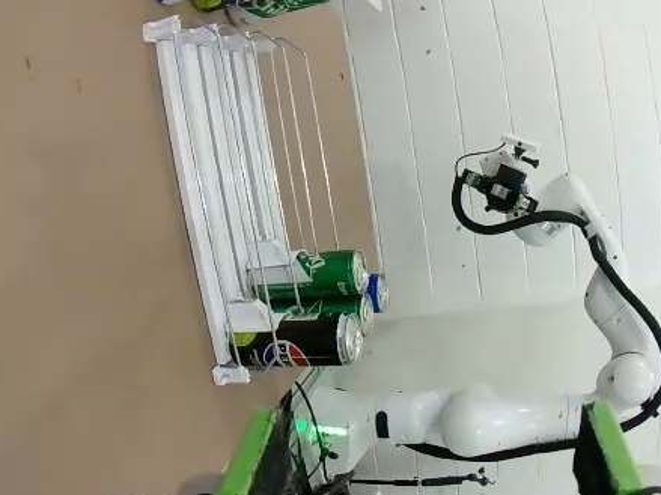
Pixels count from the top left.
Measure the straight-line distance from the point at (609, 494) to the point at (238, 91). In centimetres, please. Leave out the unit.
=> 62.1
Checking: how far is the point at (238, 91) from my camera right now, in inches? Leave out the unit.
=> 25.2
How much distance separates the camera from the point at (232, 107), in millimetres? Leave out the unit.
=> 627
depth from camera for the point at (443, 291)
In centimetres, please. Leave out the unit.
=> 211.2
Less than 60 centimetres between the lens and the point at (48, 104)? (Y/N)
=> Y
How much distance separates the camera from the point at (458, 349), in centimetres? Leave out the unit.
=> 209.9
